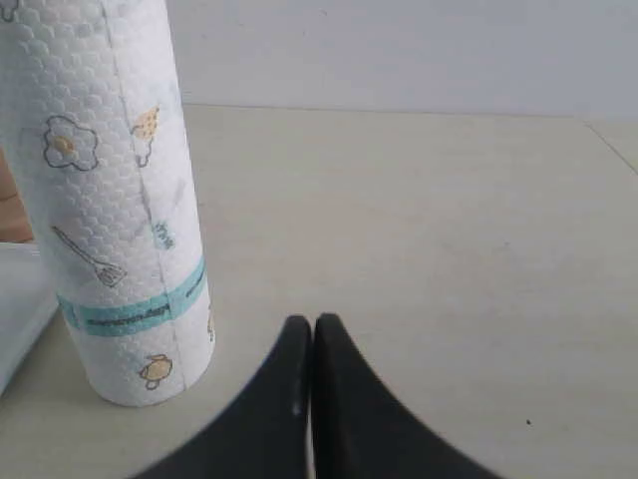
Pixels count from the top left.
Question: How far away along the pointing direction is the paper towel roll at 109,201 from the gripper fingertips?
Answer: 10.8 cm.

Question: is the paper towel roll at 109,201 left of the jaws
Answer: Yes.

